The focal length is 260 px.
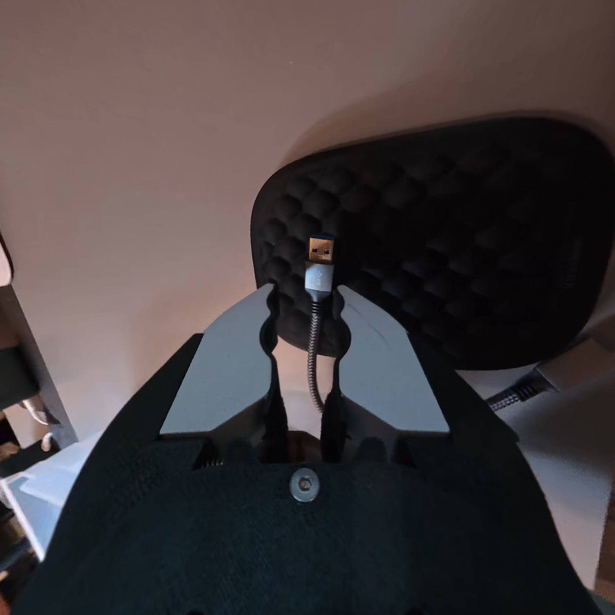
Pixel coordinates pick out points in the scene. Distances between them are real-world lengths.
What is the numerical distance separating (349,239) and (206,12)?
16.4 cm

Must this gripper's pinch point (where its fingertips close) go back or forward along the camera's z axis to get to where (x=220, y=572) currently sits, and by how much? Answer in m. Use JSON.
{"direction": "back", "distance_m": 0.104}

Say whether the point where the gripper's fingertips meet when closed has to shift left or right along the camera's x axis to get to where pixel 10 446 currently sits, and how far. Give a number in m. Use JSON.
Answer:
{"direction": "left", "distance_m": 2.017}

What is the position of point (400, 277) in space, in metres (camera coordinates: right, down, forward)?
(0.051, -0.016, 0.142)

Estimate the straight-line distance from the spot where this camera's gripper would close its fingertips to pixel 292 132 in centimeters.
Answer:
10.0

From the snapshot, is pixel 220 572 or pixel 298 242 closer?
pixel 220 572

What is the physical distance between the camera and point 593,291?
4.62 inches

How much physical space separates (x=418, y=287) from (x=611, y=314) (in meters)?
0.095

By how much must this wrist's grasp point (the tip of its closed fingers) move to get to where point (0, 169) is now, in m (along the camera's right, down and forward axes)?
(-0.313, -0.131, 0.120)

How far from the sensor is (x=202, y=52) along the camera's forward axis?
163mm

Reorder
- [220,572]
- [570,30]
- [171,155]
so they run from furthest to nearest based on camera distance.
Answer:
1. [171,155]
2. [570,30]
3. [220,572]

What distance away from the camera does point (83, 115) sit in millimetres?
209

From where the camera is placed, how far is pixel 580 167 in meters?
0.106

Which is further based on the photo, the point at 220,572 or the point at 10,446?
the point at 10,446

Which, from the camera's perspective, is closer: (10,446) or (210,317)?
(210,317)

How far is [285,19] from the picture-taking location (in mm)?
143

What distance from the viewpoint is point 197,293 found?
221 mm

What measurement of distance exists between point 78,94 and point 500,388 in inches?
14.70

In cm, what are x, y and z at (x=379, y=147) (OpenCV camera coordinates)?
(3.6, -8.0, 12.9)

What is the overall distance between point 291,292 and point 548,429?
0.581ft

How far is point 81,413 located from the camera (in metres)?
0.349

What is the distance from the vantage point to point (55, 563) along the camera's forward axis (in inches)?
1.70

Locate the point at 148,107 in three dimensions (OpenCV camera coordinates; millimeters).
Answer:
(-115, -145, 187)

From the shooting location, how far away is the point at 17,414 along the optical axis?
1.395ft

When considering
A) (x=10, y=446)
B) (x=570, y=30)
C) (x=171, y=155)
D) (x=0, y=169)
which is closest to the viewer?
(x=570, y=30)

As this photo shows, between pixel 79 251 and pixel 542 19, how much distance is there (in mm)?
366

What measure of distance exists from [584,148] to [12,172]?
44.1cm
